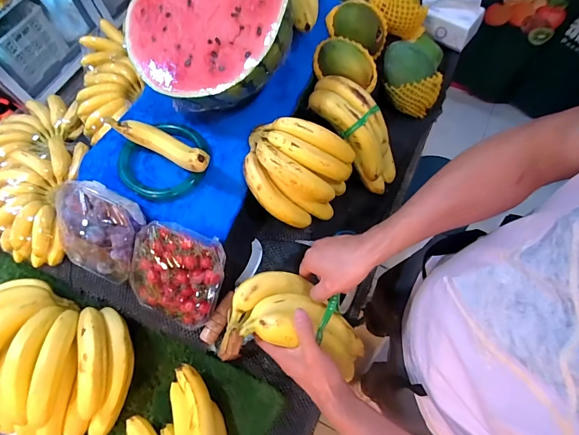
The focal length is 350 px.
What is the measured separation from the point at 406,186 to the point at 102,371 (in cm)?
63.6

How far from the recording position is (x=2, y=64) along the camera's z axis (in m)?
1.637

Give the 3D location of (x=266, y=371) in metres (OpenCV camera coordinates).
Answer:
(-0.040, 0.263, 0.597)

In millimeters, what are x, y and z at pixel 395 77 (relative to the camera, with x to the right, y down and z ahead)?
(220, -290, 727)

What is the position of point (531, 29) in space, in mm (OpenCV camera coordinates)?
(995, -771, 1440)

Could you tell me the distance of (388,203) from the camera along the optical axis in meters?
0.716

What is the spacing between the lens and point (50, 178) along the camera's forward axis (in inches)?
24.20

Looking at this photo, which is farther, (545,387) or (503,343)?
(503,343)

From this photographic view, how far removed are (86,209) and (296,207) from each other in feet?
1.045

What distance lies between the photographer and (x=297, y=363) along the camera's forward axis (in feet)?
1.444

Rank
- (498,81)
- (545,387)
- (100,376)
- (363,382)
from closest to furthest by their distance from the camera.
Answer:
(545,387), (100,376), (363,382), (498,81)

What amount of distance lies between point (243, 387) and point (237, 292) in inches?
8.07

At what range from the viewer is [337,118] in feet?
2.018

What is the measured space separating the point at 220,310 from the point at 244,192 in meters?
0.190

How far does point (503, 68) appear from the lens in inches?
63.72

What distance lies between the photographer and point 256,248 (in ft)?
1.975

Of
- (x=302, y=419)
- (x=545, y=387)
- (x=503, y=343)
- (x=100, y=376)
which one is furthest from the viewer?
(x=302, y=419)

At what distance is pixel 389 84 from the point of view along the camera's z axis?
2.471ft

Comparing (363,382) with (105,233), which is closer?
(105,233)

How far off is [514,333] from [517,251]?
8.6 centimetres

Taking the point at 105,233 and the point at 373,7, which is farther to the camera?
the point at 373,7

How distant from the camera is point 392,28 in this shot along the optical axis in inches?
30.76

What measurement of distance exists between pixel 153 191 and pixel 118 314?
211mm
